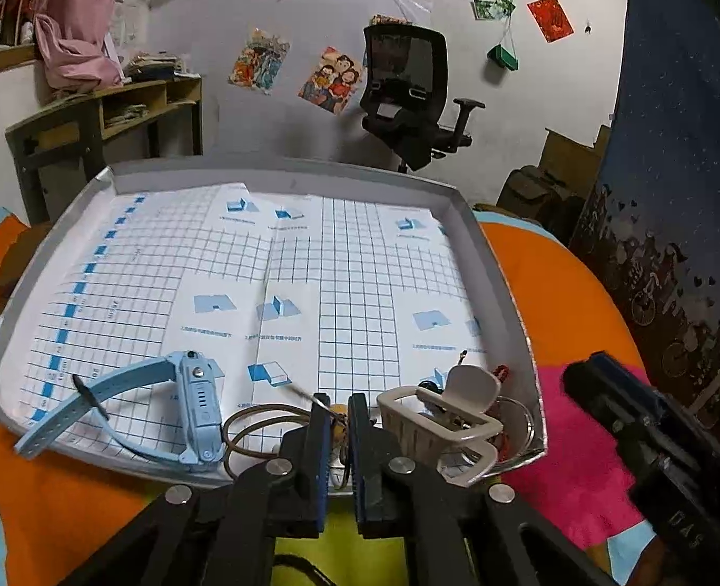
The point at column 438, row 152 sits 1449 millimetres from the camera.
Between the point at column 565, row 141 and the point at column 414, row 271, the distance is 1510 millimetres.
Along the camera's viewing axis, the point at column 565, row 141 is 1184 millimetres out.
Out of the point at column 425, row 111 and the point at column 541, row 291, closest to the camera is the point at column 541, row 291.
